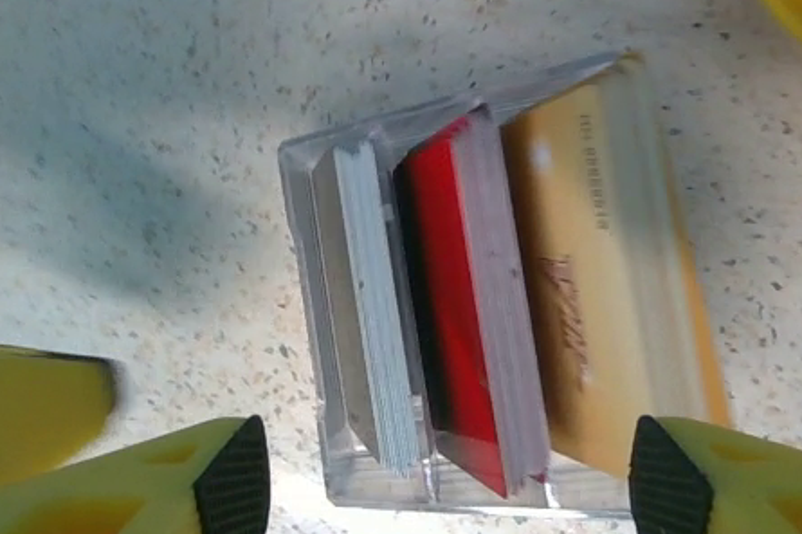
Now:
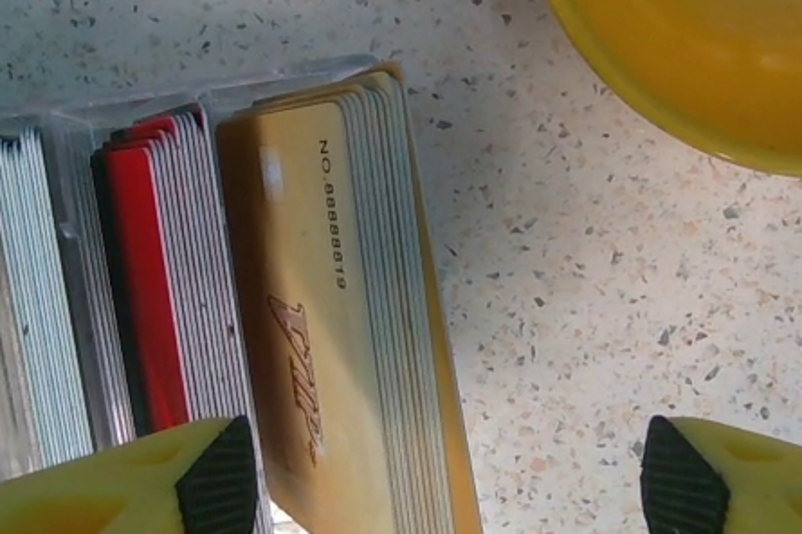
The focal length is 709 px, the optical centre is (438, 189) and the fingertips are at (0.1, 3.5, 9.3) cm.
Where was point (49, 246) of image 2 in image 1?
[378, 221]
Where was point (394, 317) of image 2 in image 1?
[649, 250]
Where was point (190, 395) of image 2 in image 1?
[484, 326]
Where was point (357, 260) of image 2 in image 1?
[616, 207]
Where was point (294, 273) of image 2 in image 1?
[561, 232]
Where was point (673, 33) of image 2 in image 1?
out of view
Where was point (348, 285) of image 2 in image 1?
[610, 226]
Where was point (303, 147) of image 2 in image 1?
[567, 128]
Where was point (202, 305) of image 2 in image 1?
[493, 254]
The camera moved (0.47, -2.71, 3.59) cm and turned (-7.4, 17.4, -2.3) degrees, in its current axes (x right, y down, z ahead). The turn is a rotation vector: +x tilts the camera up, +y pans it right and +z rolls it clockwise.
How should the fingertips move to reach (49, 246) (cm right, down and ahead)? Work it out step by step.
In image 1: (378, 221)
Lens distortion: small
Corrected for the turn = (378, 221) rotated by (7.4, -17.4, 2.3) degrees = (148, 120)
Shift in y = 120 − 246 = -126 px
Pixels from centre = 120 − 189 = -69 px
Depth = (focal length × move down − pixels from centre × move ahead) ÷ shift = (709 × (-2.71) − (-69) × 3.59) ÷ (-126) = (-1921.39 − (-247.71)) ÷ (-126) = -1673.68 ÷ (-126) = 13.3 cm
Right of the camera = (x − centre x) × depth ÷ focal length = (49 − 438) × 13.3 ÷ 709 = -7.3 cm
Down from the camera = (y − centre y) × depth ÷ focal length = (246 − 189) × 13.3 ÷ 709 = 1.1 cm
From the fingertips = (right, down, depth) − fingertips = (-7.3, 1.1, 13.3) − (0.1, 3.5, 9.3) = (-7.4, -2.4, 4.0) cm
Between the fingers? no
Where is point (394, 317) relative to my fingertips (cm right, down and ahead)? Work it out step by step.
In image 1: (649, 250)
Lens distortion: small
Corrected for the turn = (649, 250) rotated by (7.4, -17.4, 2.3) degrees = (427, 161)
Shift in y = 161 − 317 = -156 px
Pixels from centre = 161 − 189 = -28 px
Depth = (focal length × move down − pixels from centre × move ahead) ÷ shift = (709 × (-2.71) − (-28) × 3.59) ÷ (-156) = (-1921.39 − (-100.52)) ÷ (-156) = -1820.87 ÷ (-156) = 11.7 cm
Right of the camera = (x − centre x) × depth ÷ focal length = (394 − 438) × 11.7 ÷ 709 = -0.7 cm
Down from the camera = (y − centre y) × depth ÷ focal length = (317 − 189) × 11.7 ÷ 709 = 2.1 cm
From the fingertips = (right, down, depth) − fingertips = (-0.7, 2.1, 11.7) − (0.1, 3.5, 9.3) = (-0.8, -1.4, 2.4) cm
Between the fingers? no
